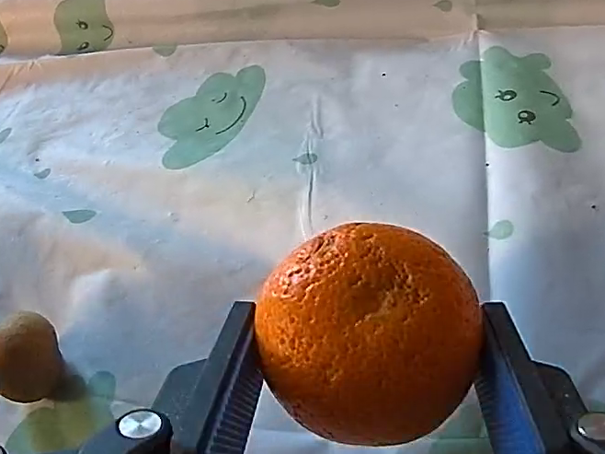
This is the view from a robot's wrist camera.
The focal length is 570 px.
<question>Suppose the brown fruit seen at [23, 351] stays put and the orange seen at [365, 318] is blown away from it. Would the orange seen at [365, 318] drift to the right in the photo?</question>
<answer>yes</answer>
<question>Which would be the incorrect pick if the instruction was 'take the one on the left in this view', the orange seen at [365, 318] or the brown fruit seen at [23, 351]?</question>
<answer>the orange</answer>
